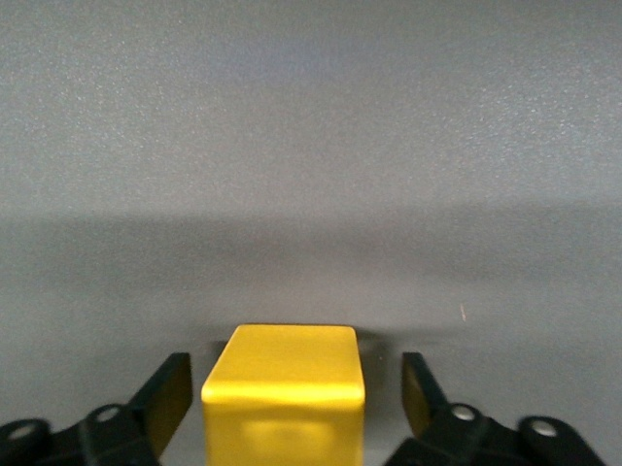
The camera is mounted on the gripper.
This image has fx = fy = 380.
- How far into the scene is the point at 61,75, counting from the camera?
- 141 mm
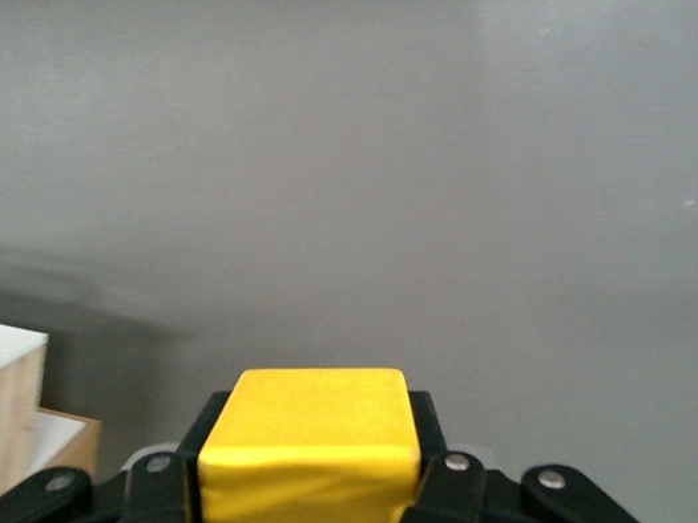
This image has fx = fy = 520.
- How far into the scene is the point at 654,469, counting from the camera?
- 607 mm
